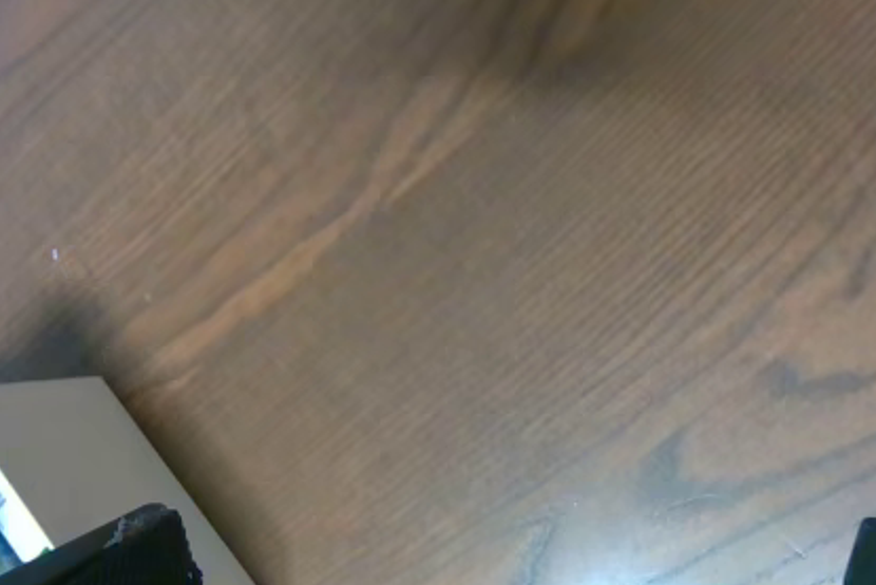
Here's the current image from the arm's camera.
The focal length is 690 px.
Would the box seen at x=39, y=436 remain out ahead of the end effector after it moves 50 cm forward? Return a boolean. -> False
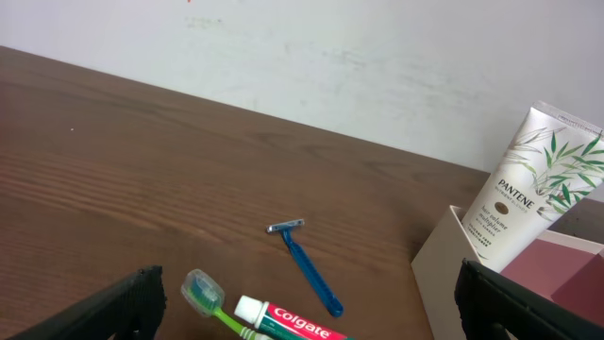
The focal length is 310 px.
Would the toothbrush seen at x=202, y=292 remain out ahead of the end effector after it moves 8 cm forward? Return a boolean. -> True
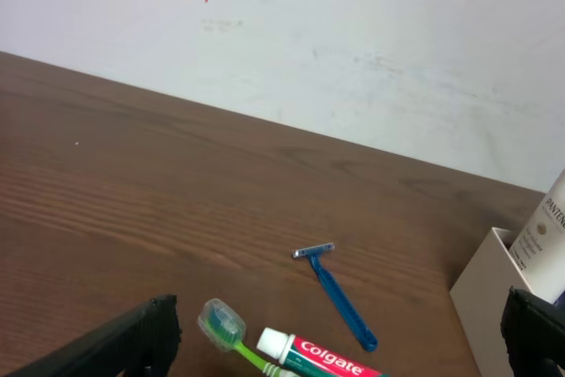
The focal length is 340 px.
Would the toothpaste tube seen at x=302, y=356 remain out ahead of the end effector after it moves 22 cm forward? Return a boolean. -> False
